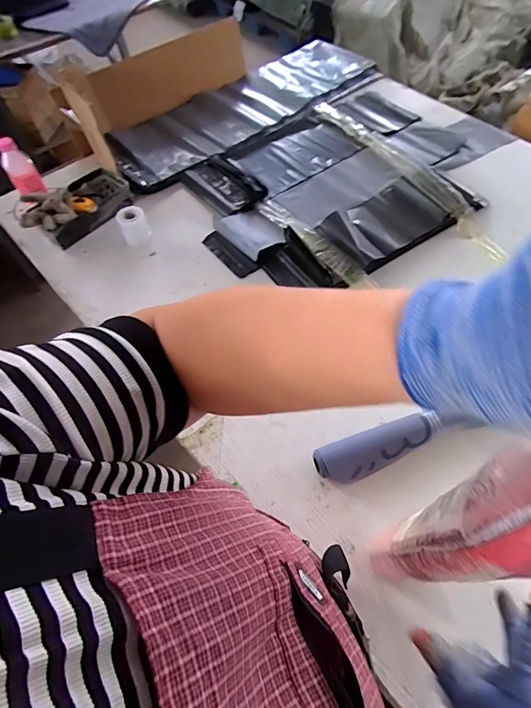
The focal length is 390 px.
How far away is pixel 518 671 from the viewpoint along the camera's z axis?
0.320 metres

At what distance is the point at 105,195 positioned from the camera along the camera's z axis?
2.945ft

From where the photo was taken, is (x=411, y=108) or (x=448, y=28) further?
(x=448, y=28)

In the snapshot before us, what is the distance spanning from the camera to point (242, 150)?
41.32 inches

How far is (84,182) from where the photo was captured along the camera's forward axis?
2.883 feet

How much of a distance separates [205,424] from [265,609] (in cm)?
44.1

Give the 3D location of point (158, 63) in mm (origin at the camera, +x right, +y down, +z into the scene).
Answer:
(-283, -770, 1043)

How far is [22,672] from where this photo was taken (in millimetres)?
151

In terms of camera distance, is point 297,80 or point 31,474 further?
point 297,80

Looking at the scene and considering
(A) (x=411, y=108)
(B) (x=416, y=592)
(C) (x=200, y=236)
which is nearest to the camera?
(B) (x=416, y=592)

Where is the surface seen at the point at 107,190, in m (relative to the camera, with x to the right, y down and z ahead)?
(-0.359, -0.374, 0.897)

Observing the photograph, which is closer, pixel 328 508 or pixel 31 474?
pixel 31 474

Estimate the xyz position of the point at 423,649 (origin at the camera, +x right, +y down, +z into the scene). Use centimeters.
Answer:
(13.7, 25.5, 33.9)

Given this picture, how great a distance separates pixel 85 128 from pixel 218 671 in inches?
49.41

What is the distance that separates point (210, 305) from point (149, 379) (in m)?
0.066

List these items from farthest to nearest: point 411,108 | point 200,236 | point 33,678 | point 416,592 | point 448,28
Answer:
point 448,28
point 411,108
point 200,236
point 416,592
point 33,678

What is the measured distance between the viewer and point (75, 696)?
0.522 ft

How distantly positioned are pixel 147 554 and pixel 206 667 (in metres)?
0.062

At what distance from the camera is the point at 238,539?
27.4 centimetres

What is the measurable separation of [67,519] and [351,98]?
1.280 meters

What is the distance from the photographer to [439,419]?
665 mm

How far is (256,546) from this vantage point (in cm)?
28.0

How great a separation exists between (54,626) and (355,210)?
0.897 metres
